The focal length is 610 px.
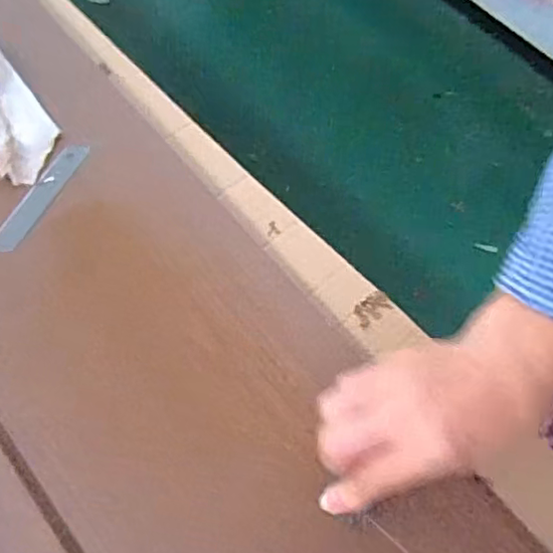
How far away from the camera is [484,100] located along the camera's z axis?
1.71 meters

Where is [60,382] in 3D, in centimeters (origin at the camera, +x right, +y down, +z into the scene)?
(-13.1, 6.4, 35.6)

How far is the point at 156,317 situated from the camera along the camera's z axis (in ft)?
1.27

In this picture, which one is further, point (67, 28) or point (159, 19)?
point (159, 19)

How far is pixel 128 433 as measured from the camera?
13.87 inches

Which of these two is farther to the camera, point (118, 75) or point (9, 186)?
point (118, 75)

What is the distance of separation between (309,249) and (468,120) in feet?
4.55

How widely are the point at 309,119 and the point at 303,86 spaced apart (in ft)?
0.35

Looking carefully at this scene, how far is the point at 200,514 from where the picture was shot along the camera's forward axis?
33.9 cm

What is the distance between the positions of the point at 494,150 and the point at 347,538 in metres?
1.49

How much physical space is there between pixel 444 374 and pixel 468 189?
1.42 m

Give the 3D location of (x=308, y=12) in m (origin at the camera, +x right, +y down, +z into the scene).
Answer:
(0.093, -0.802, 1.914)

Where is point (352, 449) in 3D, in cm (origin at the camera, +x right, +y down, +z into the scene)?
(3.9, 8.9, 31.4)

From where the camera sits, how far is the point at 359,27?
1871mm

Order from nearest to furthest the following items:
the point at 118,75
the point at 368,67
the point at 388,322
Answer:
the point at 388,322 → the point at 118,75 → the point at 368,67

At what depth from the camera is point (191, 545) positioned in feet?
1.08

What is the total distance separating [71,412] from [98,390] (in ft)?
0.07

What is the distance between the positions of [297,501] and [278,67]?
1817 millimetres

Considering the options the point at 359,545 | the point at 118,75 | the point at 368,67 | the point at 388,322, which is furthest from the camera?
the point at 368,67

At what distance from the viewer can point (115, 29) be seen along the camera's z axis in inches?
75.64

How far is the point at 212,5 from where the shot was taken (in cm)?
194.9

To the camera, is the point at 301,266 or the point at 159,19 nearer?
the point at 301,266

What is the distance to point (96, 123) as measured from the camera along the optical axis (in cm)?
44.5
